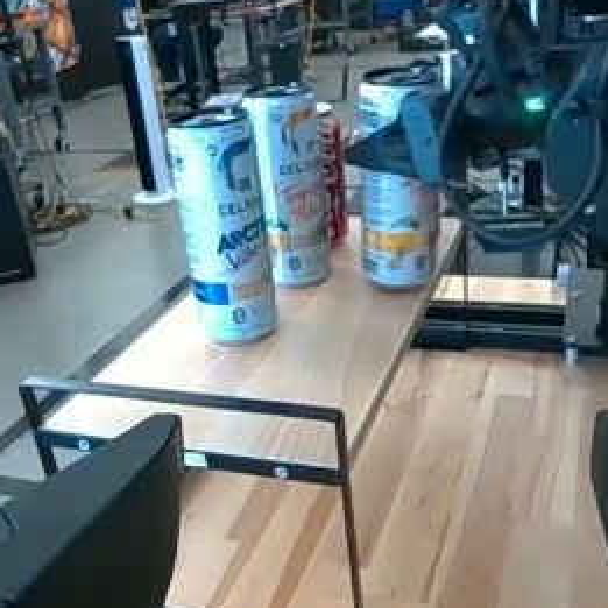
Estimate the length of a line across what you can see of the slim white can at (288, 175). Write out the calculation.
True size ≈ 15.6 cm
Opposite edges: (277, 85), (302, 286)
Apparent size = sqrt((302 - 277)^2 + (286 - 85)^2) = 203 px
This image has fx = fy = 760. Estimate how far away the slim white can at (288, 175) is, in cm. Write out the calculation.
Distance = focal length * true size / apparent size = 760 * 15.6 / 203 = 58.4 cm
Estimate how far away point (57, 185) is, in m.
4.694
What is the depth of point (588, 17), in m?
0.426
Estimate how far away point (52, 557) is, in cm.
6.7
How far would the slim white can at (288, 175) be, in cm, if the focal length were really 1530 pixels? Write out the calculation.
Distance = focal length * true size / apparent size = 1530 * 15.6 / 203 = 117.6 cm
